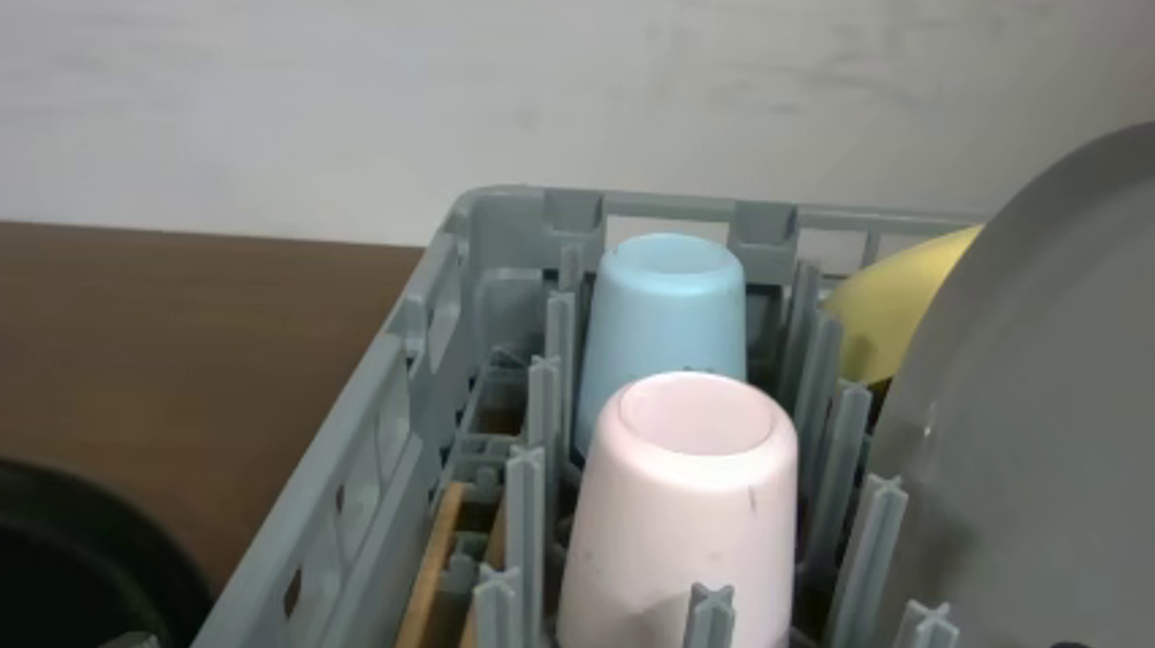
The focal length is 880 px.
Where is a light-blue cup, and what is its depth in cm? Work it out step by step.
Pixel: (671, 283)
Endpoints: (586, 338), (744, 360)
Span in pixels = √((744 - 586)² + (360 - 338)²) = 160 px
True span ≈ 6.3 cm
Distance from the camera = focal length × true span / span in pixels = 880 × 6.3 / 160 = 34.6 cm
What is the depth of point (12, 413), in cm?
42.9
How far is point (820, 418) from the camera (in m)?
0.362
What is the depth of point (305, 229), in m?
0.630
